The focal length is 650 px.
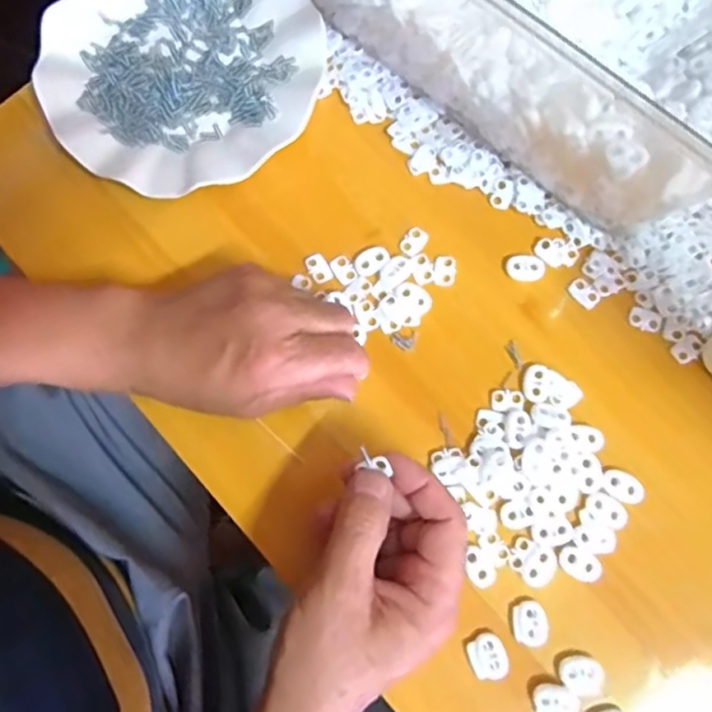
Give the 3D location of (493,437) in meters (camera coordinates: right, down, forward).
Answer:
(0.079, 0.047, 0.388)

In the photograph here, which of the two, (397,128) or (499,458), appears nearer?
(499,458)

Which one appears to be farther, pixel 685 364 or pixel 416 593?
pixel 685 364

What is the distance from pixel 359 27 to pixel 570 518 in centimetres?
33.5

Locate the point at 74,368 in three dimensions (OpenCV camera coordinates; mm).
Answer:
(-149, 7, 335)

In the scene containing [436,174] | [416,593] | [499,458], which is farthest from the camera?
[436,174]

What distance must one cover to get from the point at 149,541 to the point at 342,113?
1.054ft

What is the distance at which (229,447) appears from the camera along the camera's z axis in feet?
1.285

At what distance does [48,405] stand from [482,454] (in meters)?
0.293

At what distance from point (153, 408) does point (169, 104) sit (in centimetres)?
19.8

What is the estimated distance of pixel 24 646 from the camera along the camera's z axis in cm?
31.5

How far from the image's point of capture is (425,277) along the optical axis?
1.327 ft

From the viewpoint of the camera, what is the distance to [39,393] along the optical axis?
44.1 centimetres

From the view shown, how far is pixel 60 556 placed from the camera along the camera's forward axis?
0.385 meters

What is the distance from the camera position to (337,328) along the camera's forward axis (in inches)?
13.77

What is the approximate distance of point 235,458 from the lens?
15.32 inches

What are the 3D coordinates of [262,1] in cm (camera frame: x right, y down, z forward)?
(-6.2, -23.8, 42.4)

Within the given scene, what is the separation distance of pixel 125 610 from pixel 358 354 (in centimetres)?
22.8

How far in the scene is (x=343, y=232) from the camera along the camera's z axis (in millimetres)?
414

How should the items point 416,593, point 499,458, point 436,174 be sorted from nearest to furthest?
point 416,593 → point 499,458 → point 436,174

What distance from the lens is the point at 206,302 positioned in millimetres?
334

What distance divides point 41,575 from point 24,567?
0.038 ft
